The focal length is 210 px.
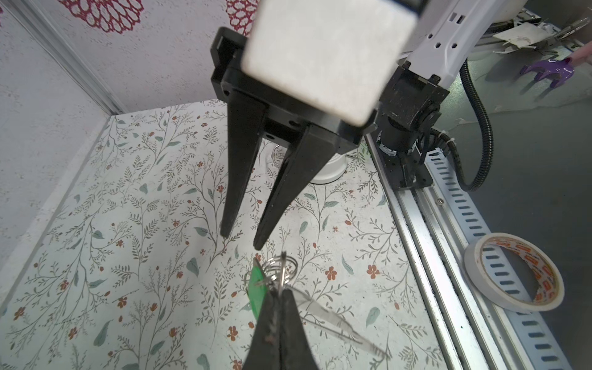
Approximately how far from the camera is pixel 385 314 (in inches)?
11.45

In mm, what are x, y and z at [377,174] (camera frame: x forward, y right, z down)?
(409, 196, -15)

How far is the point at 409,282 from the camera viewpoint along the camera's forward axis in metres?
0.31

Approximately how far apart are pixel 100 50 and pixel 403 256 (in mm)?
839

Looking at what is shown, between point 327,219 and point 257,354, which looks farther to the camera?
point 327,219

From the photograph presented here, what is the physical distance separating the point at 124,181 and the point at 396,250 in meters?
0.59

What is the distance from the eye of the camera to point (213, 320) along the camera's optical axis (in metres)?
0.32

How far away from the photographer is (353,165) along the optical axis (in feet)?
1.40

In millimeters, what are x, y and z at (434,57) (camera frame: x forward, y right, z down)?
(286, 217, -162)

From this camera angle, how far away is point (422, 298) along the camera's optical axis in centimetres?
29.6

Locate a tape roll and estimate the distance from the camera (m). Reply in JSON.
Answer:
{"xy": [512, 275], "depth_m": 0.290}

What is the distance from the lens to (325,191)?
0.40m

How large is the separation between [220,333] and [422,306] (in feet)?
0.96

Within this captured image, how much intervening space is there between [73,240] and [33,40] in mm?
467

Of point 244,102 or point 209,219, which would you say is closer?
point 244,102

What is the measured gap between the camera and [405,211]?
0.36 metres

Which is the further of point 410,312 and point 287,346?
point 410,312

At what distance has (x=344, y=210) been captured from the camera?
1.242ft
